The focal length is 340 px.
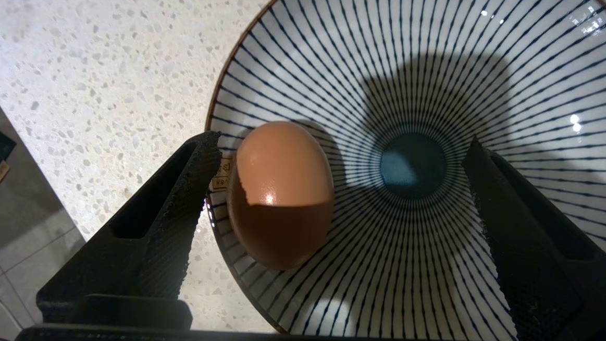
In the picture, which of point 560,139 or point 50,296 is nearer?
point 50,296

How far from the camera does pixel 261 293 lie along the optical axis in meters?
0.133

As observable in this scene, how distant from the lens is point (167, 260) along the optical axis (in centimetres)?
8.1

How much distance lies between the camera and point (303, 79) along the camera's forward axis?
0.148 metres

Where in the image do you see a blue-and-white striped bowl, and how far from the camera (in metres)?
[444,55], 0.144 metres

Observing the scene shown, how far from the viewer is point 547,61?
0.132 metres

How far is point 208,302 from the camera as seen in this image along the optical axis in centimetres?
16.4

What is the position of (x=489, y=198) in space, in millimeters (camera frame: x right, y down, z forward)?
(55, 8, 98)

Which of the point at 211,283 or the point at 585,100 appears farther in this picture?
the point at 211,283

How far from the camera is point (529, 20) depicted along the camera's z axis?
0.429 ft

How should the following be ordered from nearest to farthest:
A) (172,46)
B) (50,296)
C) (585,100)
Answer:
(50,296)
(585,100)
(172,46)

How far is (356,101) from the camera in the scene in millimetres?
151

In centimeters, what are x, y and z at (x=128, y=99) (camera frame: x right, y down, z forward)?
(-8.4, -3.4, 16.3)

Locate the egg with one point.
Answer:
(282, 193)

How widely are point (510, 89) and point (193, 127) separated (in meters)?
0.144

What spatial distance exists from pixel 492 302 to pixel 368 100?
100mm

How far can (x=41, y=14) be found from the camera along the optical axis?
0.542ft

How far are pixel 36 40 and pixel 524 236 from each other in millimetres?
219

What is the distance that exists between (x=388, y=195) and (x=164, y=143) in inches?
4.26
